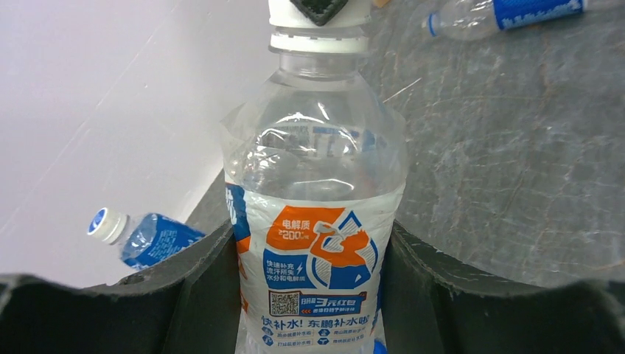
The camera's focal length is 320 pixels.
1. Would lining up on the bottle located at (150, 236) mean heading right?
Nope
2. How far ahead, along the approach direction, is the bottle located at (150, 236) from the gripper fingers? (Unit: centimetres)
Roughly 7.8 centimeters
